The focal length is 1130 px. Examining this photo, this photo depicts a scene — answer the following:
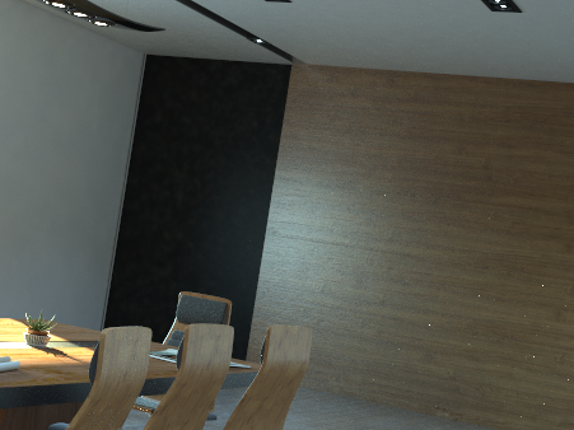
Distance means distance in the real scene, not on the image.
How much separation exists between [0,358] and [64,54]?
28.2ft

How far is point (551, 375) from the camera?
11734mm

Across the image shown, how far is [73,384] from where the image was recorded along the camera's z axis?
463 centimetres

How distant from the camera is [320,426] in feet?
32.9

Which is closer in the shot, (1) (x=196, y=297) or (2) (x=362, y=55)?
(1) (x=196, y=297)

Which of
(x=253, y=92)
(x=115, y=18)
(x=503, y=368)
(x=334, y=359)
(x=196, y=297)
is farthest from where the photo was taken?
(x=253, y=92)

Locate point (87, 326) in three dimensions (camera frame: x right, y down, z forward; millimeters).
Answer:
(-2479, 1381, 13885)

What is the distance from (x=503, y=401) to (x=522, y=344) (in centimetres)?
64

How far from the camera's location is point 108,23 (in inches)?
235

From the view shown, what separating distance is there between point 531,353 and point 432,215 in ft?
5.99

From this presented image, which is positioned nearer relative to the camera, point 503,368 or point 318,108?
point 503,368

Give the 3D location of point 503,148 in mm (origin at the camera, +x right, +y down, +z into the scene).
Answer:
(2315, -714, 12183)

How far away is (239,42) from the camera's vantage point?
41.0ft

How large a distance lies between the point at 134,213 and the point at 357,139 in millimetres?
3106

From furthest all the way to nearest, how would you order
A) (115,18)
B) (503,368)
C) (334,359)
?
(334,359) > (503,368) > (115,18)

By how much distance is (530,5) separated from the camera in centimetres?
903

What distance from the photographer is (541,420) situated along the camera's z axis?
11732mm

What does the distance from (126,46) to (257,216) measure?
8.90 feet

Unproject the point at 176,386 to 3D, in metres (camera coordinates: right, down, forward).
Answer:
(-0.45, 0.69, 4.52)

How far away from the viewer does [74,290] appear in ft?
44.4

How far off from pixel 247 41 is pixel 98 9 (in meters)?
6.75

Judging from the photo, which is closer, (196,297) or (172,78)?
(196,297)

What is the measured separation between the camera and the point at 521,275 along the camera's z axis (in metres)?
12.0
